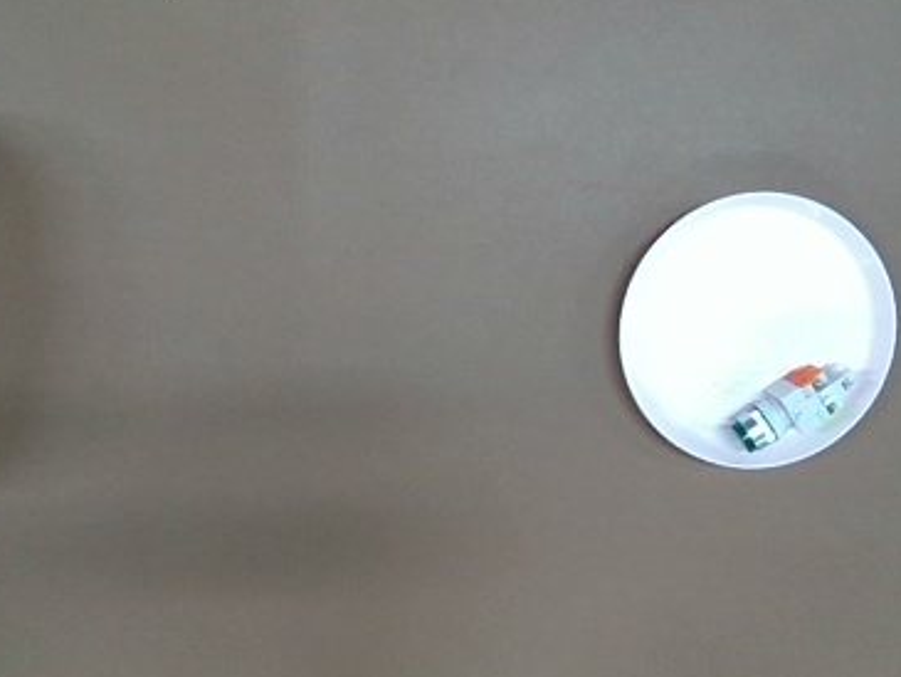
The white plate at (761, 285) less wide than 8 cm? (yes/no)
no
